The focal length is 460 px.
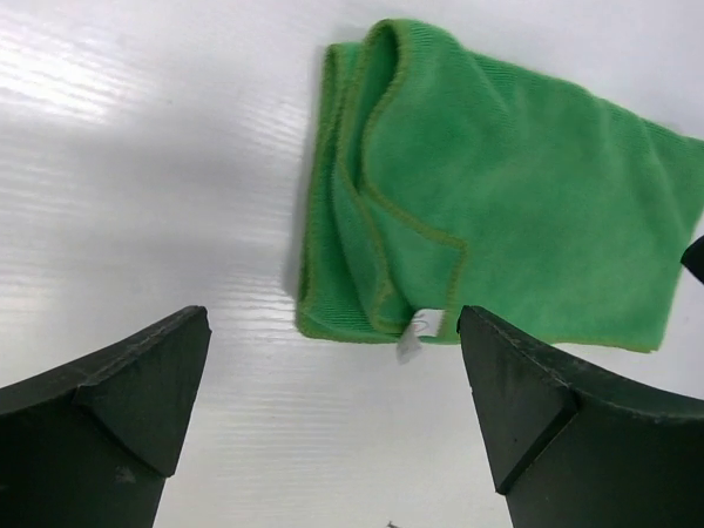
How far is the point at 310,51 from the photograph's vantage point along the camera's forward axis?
20.0 centimetres

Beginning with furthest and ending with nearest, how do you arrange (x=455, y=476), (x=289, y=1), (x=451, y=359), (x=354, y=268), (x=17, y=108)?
(x=455, y=476) > (x=451, y=359) > (x=354, y=268) > (x=289, y=1) > (x=17, y=108)

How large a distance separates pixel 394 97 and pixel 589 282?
180 millimetres

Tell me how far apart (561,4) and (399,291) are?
0.181 meters

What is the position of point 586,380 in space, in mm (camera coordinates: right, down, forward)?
(43, 22, 84)

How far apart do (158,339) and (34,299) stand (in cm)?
10.4

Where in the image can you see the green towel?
(501, 188)

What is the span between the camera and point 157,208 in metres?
0.191

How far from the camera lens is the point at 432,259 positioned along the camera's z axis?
23.8 cm

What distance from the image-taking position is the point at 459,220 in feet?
0.784

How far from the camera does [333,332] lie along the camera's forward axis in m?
0.231

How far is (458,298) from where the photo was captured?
0.786ft

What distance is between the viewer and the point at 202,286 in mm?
207

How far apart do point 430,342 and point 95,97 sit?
0.196m

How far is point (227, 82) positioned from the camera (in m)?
0.190

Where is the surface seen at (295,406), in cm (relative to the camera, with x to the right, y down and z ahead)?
(-3.0, 7.6, 24.4)

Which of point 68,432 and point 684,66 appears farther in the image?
point 684,66

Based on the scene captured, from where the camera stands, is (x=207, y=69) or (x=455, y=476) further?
(x=455, y=476)
